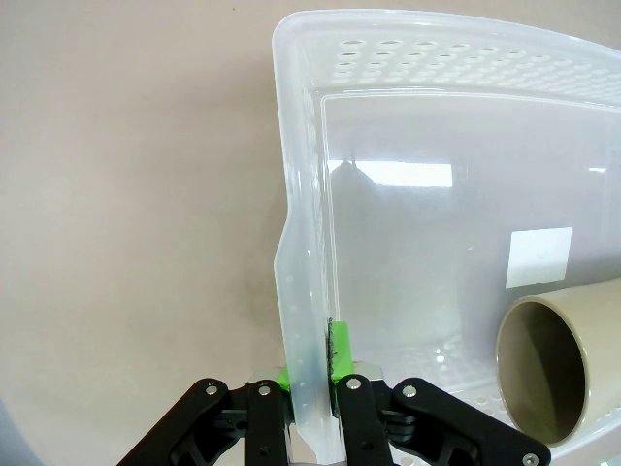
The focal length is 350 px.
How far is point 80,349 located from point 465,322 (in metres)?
0.28

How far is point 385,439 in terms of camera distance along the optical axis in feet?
0.27

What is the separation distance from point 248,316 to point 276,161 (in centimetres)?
9.2

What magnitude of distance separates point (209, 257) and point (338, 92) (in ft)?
0.38

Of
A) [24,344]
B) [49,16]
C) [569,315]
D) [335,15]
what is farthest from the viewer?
[24,344]

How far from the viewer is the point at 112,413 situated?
0.24m

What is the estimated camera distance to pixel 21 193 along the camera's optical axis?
0.19m

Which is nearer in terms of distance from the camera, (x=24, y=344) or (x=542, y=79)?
(x=542, y=79)

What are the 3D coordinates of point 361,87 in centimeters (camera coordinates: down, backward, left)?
(-7.4, -16.1, -2.5)

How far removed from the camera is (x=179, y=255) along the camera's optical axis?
0.20 meters

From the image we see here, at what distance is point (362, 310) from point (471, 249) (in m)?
0.07

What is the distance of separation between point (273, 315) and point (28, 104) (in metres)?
0.22

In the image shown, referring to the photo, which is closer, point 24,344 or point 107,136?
point 107,136

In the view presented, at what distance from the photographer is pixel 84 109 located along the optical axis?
17.2 cm

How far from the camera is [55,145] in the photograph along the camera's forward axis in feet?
0.58

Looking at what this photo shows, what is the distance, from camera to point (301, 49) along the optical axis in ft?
0.33

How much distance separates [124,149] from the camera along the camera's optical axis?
0.588ft

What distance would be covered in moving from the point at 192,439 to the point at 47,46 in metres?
0.24

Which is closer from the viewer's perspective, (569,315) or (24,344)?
(569,315)

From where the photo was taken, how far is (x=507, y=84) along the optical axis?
151 mm

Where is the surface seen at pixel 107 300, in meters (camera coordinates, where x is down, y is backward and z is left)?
(0.042, -0.207, 0.136)

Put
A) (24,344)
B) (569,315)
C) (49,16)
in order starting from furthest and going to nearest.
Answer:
(24,344) → (49,16) → (569,315)

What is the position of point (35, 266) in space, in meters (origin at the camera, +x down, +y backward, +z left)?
(0.021, -0.203, 0.202)
